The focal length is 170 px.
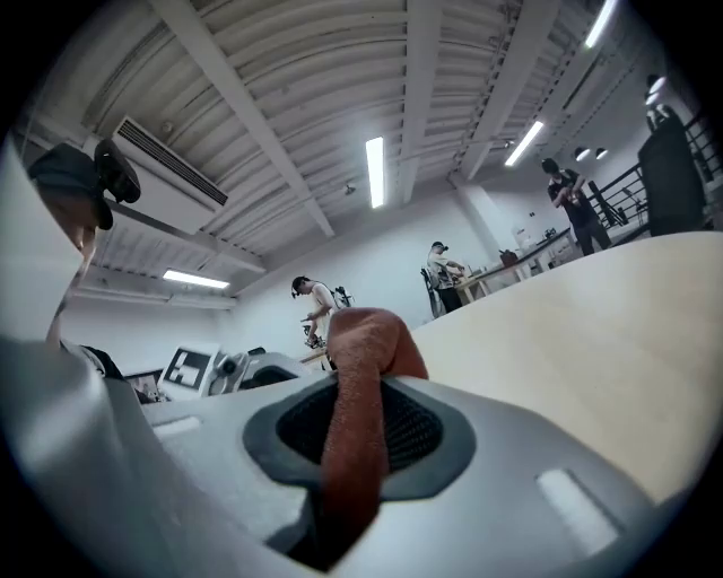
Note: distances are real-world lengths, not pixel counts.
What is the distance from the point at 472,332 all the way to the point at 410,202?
377.3cm

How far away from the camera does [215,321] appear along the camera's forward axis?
3.78 metres

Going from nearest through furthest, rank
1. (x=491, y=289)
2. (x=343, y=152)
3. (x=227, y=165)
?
1. (x=227, y=165)
2. (x=343, y=152)
3. (x=491, y=289)

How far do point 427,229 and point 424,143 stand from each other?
5.534 ft

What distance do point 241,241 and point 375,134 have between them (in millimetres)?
2934

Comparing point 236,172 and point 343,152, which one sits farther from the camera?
point 343,152

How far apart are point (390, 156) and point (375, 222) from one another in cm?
140.4

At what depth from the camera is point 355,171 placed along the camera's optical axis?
2463mm

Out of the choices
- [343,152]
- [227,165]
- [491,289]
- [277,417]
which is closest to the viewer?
[277,417]

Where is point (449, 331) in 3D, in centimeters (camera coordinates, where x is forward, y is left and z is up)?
(55.1, -30.0, -14.7)

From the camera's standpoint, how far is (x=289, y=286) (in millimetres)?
3691

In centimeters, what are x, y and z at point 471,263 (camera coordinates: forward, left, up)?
(322.5, -228.8, 55.0)

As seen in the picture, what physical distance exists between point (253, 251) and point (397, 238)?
3.11 metres

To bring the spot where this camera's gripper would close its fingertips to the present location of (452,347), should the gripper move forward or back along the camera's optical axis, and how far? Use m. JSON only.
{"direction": "forward", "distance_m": 0.324}

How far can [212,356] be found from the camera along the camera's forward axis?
16.9 centimetres

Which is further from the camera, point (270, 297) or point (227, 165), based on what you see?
point (270, 297)

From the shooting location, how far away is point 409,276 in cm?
337.8

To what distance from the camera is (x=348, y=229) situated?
11.812ft

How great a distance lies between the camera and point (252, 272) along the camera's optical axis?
3796mm

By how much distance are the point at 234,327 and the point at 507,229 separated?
699.0 centimetres

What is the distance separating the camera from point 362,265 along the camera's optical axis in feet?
11.52

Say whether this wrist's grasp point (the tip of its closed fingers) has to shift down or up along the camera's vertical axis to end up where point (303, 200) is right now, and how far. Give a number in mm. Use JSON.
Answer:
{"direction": "up", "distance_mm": 1354}

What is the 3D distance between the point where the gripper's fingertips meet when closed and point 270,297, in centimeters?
423.7

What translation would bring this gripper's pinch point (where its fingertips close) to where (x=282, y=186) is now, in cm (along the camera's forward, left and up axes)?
(208.1, 119.6, 159.6)

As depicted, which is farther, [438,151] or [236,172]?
[438,151]

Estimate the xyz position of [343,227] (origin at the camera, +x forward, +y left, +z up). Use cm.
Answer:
(361.1, 42.5, 137.1)

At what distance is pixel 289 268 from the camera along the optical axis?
3.71 m
